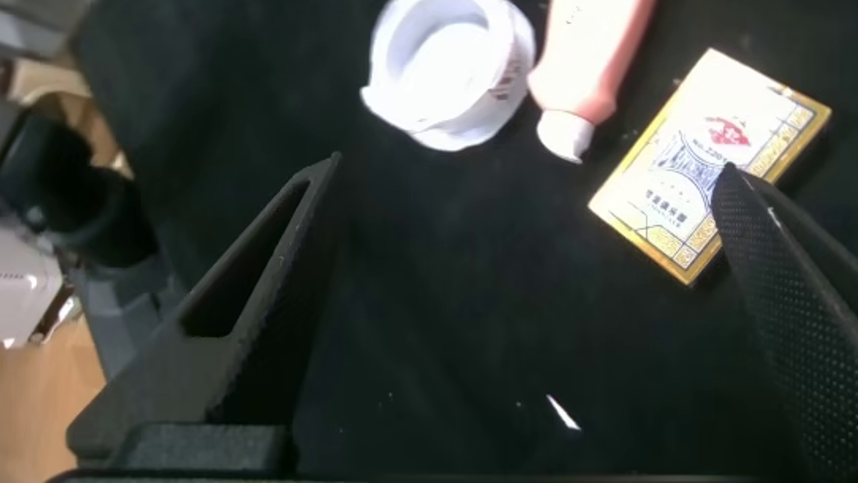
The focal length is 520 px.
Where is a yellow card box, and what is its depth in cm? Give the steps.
Location: (736, 119)
Edge pixels: (640, 247), (771, 80)
Size in the image = √((771 − 640)² + (247 − 80)²) = 212 px
Physical size ≈ 9.3 cm
Depth = focal length × physical size ÷ size in the image = 520 × 9.3 ÷ 212 = 22.8 cm
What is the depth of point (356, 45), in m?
0.378
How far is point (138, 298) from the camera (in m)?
0.502
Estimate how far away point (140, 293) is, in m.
0.504
